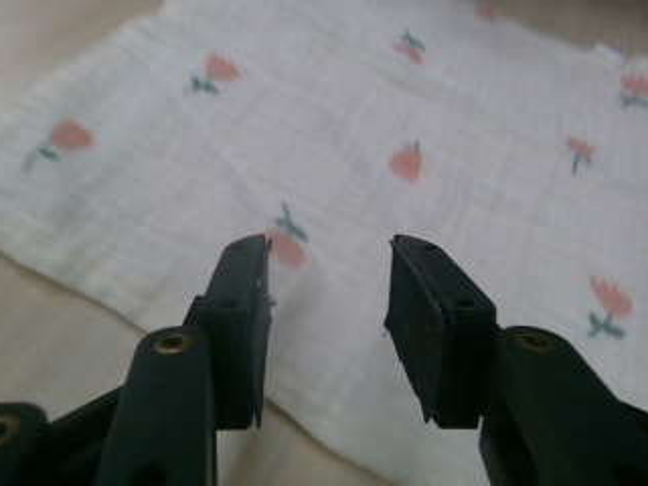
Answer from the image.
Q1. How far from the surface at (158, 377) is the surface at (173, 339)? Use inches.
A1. Roughly 0.4 inches in a straight line.

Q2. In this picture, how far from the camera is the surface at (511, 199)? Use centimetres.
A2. Maybe 21.1 centimetres.

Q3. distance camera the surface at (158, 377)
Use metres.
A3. Looks like 0.061 metres.

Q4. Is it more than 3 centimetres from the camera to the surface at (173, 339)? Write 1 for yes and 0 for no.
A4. 1

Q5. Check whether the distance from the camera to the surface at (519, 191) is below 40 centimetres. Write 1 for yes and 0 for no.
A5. 1

